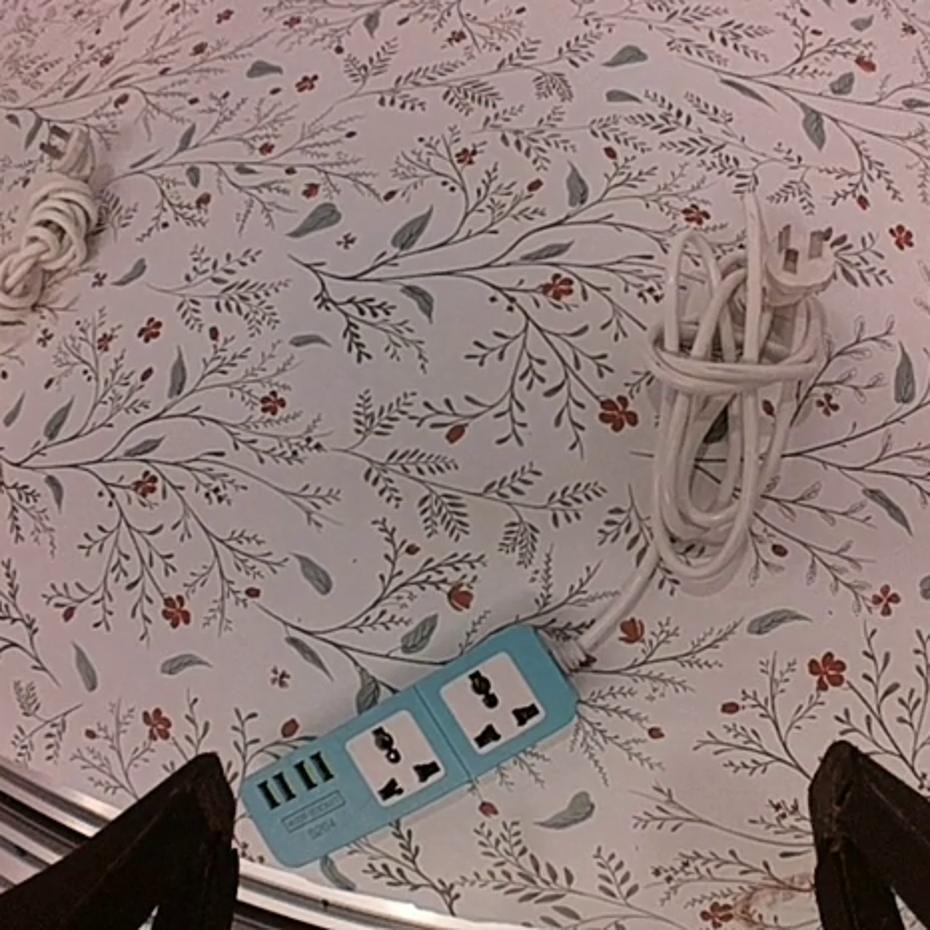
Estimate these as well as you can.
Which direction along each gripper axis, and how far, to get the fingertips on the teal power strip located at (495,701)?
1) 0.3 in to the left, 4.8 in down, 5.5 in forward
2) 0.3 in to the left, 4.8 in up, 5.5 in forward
1) 0.3 in to the left, 4.8 in down, 5.5 in forward
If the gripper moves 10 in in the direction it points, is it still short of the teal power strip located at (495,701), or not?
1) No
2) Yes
1) No
